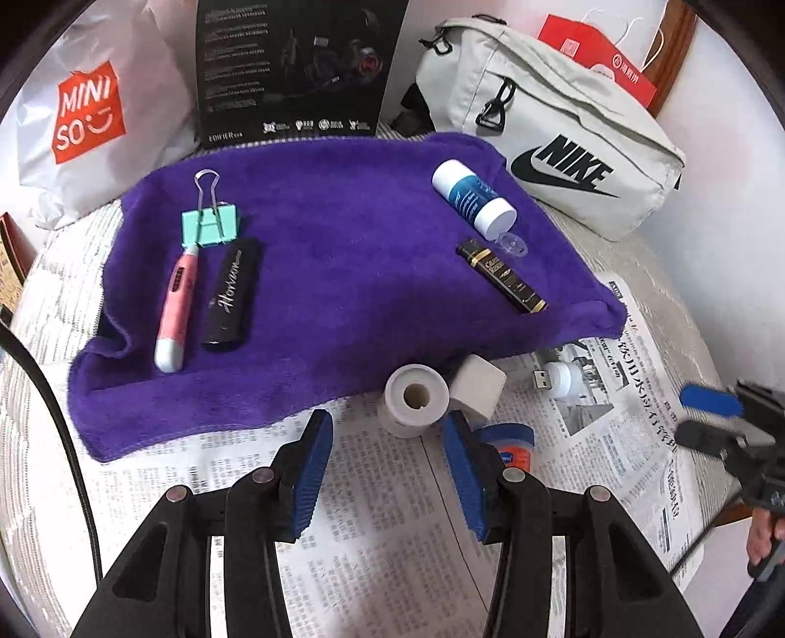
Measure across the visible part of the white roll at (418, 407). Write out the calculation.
Real span ≈ 2.8 cm
Opposite edges: (389, 378), (434, 423)
Span in pixels = sqrt((434 - 389)^2 + (423 - 378)^2) = 64 px
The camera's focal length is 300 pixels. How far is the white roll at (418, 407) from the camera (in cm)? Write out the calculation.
Distance = focal length * real span / span in pixels = 300 * 2.8 / 64 = 13.1 cm
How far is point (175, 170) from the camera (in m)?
0.17
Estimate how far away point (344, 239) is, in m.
0.20
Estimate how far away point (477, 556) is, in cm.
12.1
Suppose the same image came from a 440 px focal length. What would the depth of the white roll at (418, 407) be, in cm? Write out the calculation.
Distance = focal length * real span / span in pixels = 440 * 2.8 / 64 = 19.2 cm
